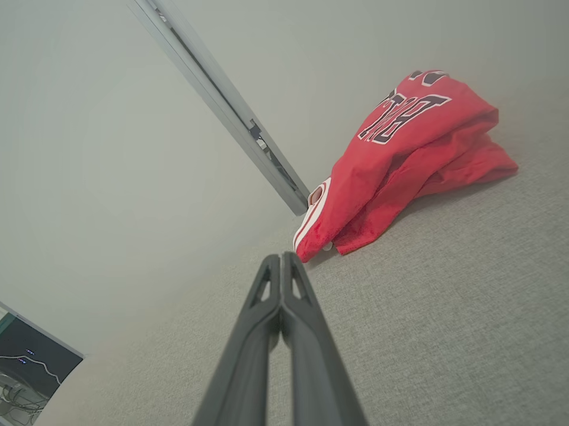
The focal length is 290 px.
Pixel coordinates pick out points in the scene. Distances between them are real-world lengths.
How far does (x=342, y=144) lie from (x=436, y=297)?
1.900 feet

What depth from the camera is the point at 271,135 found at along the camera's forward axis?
73.6cm

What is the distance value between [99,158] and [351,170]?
2.361ft

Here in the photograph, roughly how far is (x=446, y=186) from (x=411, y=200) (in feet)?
0.117

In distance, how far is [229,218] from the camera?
82.0 cm

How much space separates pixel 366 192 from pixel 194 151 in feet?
1.849

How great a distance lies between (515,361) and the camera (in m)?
0.145

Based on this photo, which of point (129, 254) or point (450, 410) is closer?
point (450, 410)

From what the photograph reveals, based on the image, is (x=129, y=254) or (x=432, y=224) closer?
(x=432, y=224)

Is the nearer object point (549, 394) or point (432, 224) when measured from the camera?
point (549, 394)

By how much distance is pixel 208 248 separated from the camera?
0.859m

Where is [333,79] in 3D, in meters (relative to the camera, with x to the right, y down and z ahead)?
(0.109, -0.300, 0.681)

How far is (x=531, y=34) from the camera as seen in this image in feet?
2.065

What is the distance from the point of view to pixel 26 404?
130.0 centimetres

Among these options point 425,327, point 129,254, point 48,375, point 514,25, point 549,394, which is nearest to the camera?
point 549,394

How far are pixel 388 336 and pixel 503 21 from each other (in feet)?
2.449

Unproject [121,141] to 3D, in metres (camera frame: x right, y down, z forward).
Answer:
(-0.413, -0.182, 0.741)

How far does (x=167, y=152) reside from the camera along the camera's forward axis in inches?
29.64

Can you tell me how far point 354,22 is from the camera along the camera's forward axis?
0.636 metres

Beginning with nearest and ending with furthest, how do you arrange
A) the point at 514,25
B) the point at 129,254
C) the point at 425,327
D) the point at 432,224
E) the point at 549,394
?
the point at 549,394, the point at 425,327, the point at 432,224, the point at 514,25, the point at 129,254

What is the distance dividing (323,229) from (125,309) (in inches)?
36.59

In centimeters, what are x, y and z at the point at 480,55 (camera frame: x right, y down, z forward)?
(42.3, -34.0, 65.0)

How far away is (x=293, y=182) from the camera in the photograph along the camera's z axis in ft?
2.565
